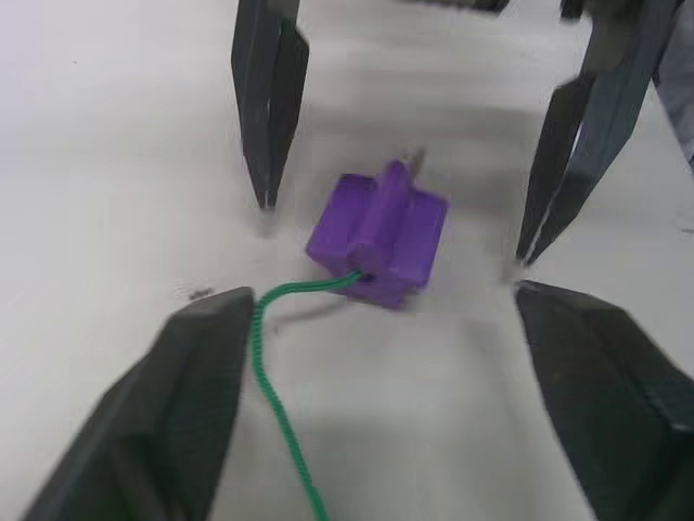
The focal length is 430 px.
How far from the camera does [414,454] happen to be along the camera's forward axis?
0.10 m

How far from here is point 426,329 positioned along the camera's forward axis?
0.12m

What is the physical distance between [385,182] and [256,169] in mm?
36

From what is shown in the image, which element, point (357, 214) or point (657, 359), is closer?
point (657, 359)

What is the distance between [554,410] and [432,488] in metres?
0.03

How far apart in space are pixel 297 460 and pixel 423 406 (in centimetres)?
3.3

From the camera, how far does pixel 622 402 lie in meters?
0.06

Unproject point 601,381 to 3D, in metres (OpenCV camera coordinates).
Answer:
(0.041, 0.020, 0.069)

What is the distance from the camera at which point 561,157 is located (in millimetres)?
106

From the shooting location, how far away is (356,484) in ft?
0.31

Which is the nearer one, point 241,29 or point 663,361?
point 663,361

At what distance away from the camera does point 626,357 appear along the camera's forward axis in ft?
0.21

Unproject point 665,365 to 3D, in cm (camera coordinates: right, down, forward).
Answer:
(4.8, 1.6, 6.4)

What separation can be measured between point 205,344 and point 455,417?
0.209 ft

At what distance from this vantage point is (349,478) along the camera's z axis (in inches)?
3.76

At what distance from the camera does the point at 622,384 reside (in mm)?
63

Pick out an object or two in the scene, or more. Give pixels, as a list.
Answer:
- lace (279,405)
